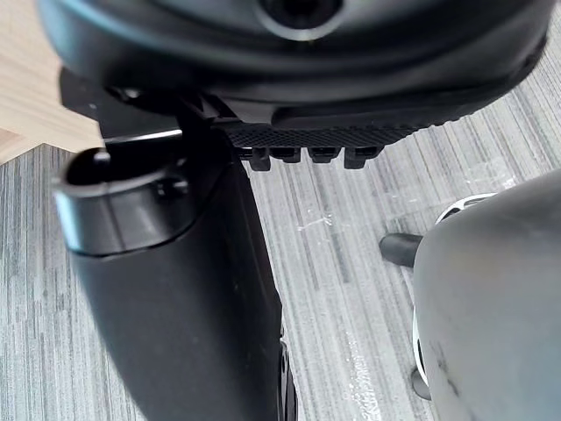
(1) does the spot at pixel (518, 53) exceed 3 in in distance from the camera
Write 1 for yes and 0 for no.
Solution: 0
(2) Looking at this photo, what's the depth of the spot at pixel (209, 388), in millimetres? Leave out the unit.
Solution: 54
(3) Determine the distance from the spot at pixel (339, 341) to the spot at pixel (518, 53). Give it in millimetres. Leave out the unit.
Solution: 597
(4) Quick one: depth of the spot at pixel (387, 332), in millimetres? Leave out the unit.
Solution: 540
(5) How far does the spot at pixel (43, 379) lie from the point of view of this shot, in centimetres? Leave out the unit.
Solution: 79
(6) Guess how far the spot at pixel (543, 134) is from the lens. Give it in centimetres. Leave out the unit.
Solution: 51
